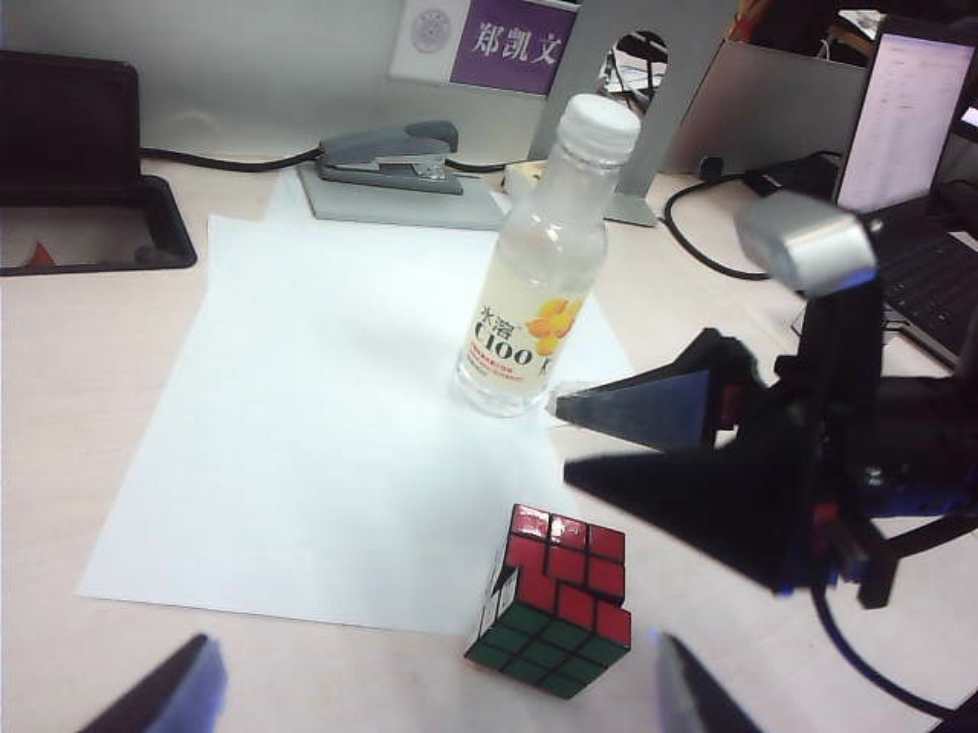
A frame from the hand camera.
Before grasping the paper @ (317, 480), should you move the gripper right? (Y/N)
N
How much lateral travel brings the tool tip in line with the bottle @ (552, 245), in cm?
3.4 cm right
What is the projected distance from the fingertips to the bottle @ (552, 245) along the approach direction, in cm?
approximately 30.5 cm
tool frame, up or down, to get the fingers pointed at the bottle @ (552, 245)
down
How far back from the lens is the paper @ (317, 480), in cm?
approximately 38.2 cm
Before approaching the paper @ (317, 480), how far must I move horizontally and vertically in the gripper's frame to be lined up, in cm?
9.5 cm left, then 16.0 cm down
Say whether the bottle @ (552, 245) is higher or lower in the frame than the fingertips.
higher
